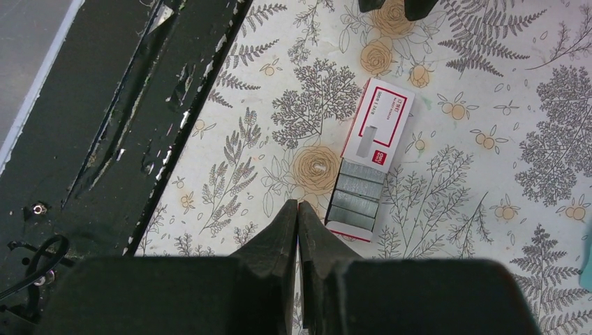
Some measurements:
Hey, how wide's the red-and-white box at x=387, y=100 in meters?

About 0.039 metres.

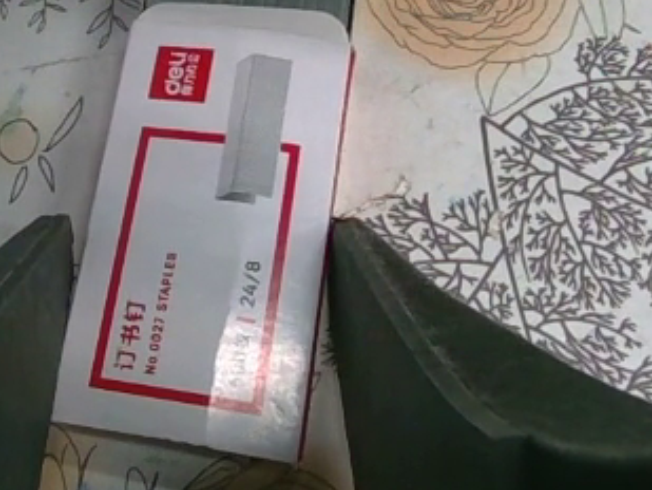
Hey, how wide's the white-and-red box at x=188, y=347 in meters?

About 0.038 metres.

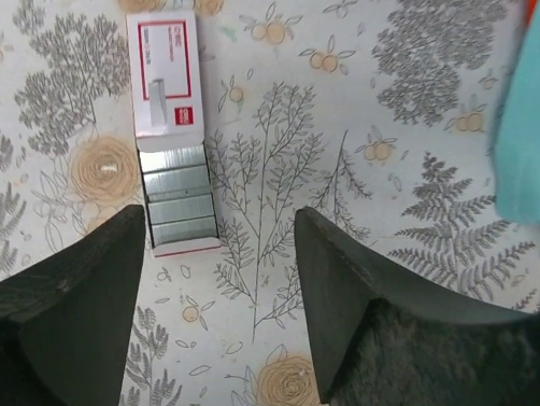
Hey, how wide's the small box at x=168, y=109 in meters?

About 0.038 metres.

